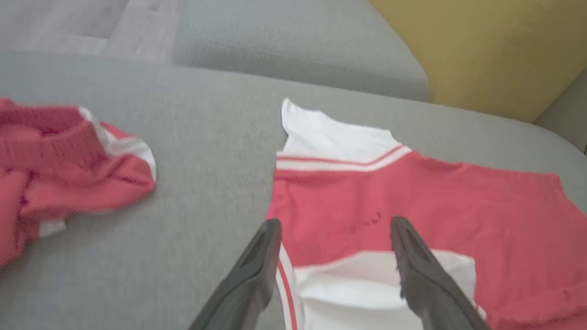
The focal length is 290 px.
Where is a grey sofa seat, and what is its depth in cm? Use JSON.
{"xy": [289, 29], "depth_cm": 55.9}
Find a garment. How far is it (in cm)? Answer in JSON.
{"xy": [513, 241], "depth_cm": 30.6}
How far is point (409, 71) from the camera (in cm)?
66.6
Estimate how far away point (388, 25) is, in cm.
85.3
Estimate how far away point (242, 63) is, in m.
0.51
